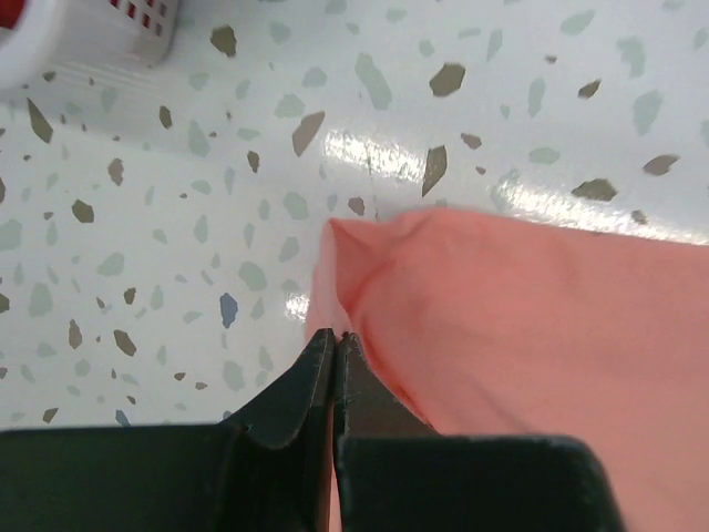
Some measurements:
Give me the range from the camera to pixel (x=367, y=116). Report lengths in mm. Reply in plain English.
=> From where the picture was taken, pixel (x=367, y=116) is about 232 mm away.
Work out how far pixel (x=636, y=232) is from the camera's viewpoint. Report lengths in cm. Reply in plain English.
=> The camera sees pixel (x=636, y=232) at a depth of 20.5 cm.
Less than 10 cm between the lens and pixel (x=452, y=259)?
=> no
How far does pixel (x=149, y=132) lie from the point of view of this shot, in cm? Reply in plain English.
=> The depth of pixel (x=149, y=132) is 26.7 cm.
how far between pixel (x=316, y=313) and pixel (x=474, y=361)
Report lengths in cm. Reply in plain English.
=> Straight-line distance, pixel (x=316, y=313) to pixel (x=474, y=361): 9.3 cm.
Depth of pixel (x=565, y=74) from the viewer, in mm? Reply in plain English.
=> From where the picture was taken, pixel (x=565, y=74) is about 205 mm away.
